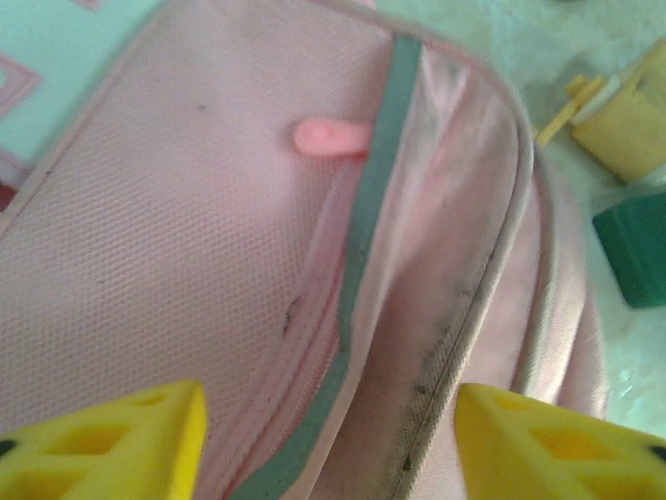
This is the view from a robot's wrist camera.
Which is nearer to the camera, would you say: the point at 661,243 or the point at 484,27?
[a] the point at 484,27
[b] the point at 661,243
[b] the point at 661,243
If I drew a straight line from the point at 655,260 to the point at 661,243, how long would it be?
1.2 centimeters
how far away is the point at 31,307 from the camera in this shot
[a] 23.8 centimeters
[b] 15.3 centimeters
[b] 15.3 centimeters
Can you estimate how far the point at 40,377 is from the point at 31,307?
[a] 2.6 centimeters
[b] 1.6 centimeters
[a] 2.6 centimeters
